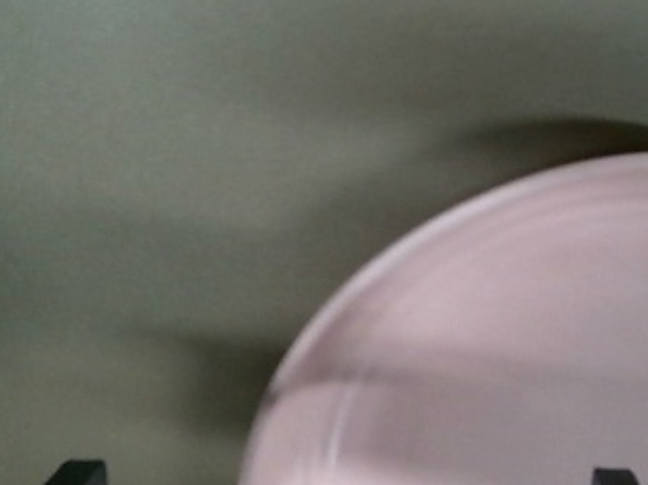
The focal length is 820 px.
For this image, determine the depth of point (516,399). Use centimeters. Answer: roughly 21.0 centimeters
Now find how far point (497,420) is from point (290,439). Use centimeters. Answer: roughly 5.4 centimeters
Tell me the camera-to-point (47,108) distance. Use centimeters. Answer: roughly 20.0 centimeters
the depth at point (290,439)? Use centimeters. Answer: roughly 20.4 centimeters
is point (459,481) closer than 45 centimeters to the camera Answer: yes
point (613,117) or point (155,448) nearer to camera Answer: point (613,117)
